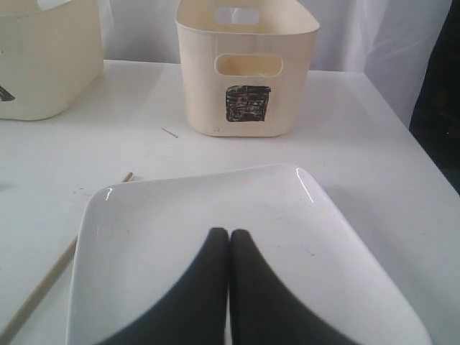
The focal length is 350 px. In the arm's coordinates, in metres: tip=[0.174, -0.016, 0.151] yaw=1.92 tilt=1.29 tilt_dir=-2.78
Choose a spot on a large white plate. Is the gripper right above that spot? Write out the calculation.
Large white plate: pixel (287, 208)
Spot straight below the gripper: below the image
Offset right in the image ≈ 0.065 m
Offset up in the image ≈ 0.196 m
Image right, in the arm's axes = (cos(yaw), sin(yaw)) = (cos(1.92), sin(1.92)) = (-0.342, 0.940)
Image up, in the arm's axes = (-sin(yaw), cos(yaw)) = (-0.940, -0.342)
Move = offset right * image right + offset up * image up = 0.065 * (-0.342, 0.940) + 0.196 * (-0.940, -0.342) = (-0.206, -0.006) m
Target = tip + move = (0.174, -0.016) + (-0.206, -0.006) = (-0.032, -0.022) m
Length of the move = sqrt((-0.206)^2 + (-0.006)^2) = 0.206 m
Lined up (within 0.02 m)? 0.206 >= 0.02, so no
